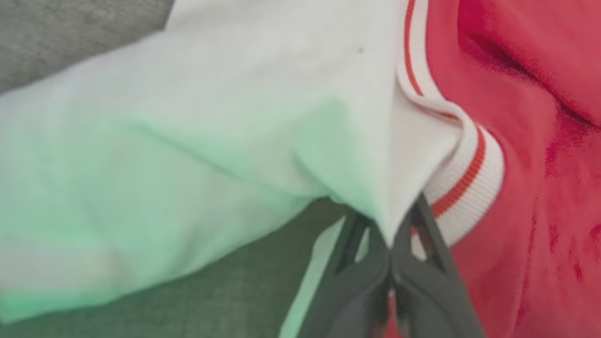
Could you tell me how far apart the surface at column 49, row 326 and the surface at column 22, row 245 really are? Measure in mm. Digits only.
18
Estimate the camera's range to the surface at column 82, row 56. Measure in mm. Digits only.
114
I'm trying to figure out if the surface at column 13, row 19 or the surface at column 454, row 7 is closer to the camera. Which?
surface at column 13, row 19
please estimate depth for the surface at column 22, row 245
Measure in mm. Digits only.
98
Estimate, in the real 3D scene, the distance from the surface at column 454, row 7 to the surface at column 82, row 56. Measure in mm. Digits only.
123
please estimate depth for the surface at column 5, row 180
Measure in mm. Digits only.
98
